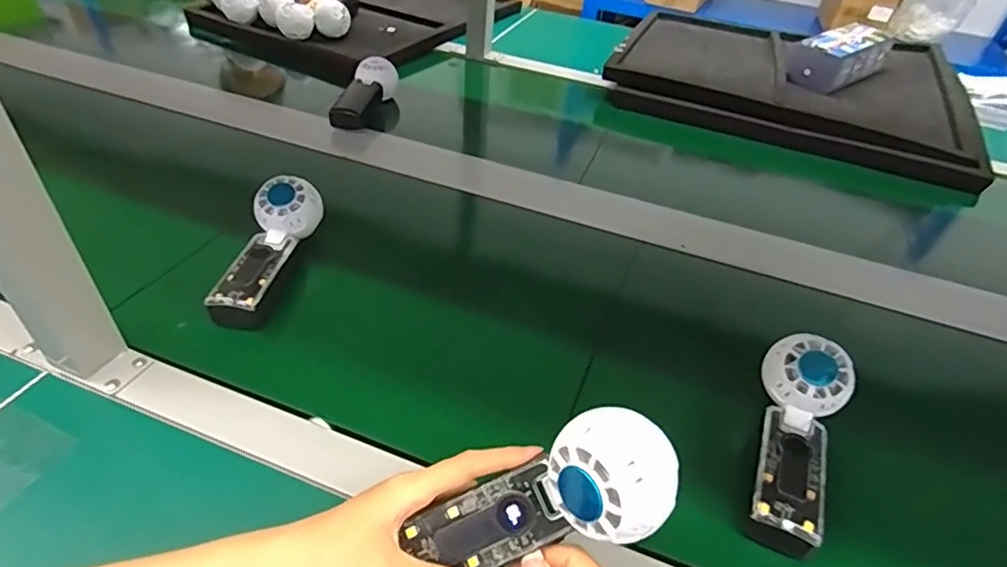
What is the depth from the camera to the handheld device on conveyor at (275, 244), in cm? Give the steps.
Edges: (302, 178), (227, 328)
Real size across the view ≈ 15.9 cm
Apparent size = sqrt((302 - 227)^2 + (328 - 178)^2) = 168 px
Focal length ≈ 560 px
Depth = focal length * real size / apparent size = 560 * 15.9 / 168 = 53.0 cm
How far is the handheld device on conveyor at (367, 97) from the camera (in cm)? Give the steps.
Edges: (389, 60), (344, 129)
Real size across the view ≈ 11.9 cm
Apparent size = sqrt((389 - 344)^2 + (129 - 60)^2) = 82 px
Depth = focal length * real size / apparent size = 560 * 11.9 / 82 = 81.3 cm
